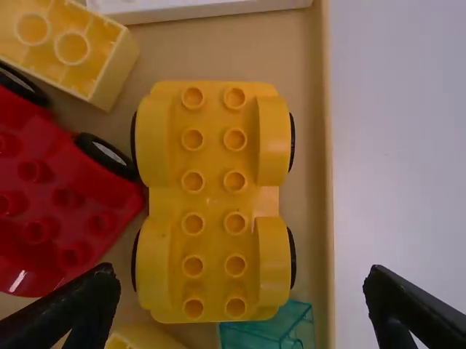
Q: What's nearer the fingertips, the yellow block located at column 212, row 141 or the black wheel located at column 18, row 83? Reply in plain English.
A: The jaws are nearer to one of the yellow block located at column 212, row 141 and the black wheel located at column 18, row 83, namely the yellow block.
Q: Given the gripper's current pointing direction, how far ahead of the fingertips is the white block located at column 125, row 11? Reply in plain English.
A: The white block located at column 125, row 11 lies ahead of the gripper tips, along the gripper axis, by 2.7 inches.
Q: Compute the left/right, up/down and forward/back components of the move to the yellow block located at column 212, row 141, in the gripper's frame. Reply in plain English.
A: The hand-frame displacement from the fingertips to the yellow block located at column 212, row 141 is 0.4 inches to the left, 1.5 inches up and 1.3 inches forward.
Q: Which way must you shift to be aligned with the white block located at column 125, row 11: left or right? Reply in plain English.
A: Aligning the TCP with the white block located at column 125, row 11 requires a shift to the left.
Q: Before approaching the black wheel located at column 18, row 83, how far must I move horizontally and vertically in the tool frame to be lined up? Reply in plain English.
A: The sideways and vertical offset from the gripper's axis to the black wheel located at column 18, row 83 is 3.3 inches to the left and 2.3 inches up.
